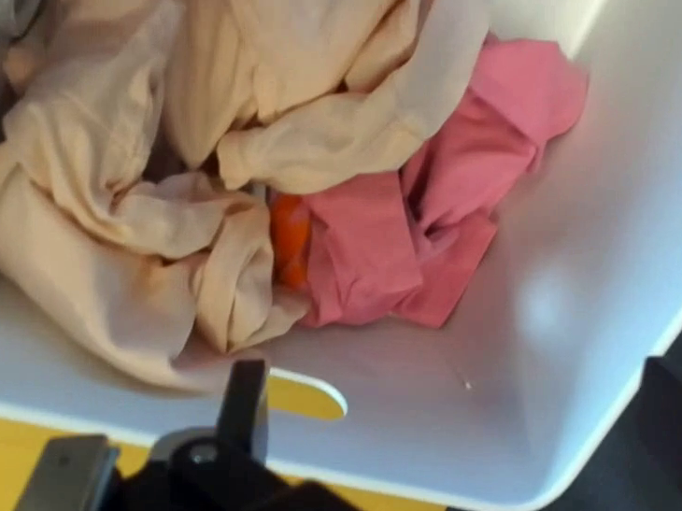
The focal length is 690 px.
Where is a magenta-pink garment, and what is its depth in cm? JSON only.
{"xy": [372, 247], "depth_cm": 34.1}
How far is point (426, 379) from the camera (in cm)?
36.8
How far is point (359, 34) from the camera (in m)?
0.288
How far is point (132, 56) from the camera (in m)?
0.274
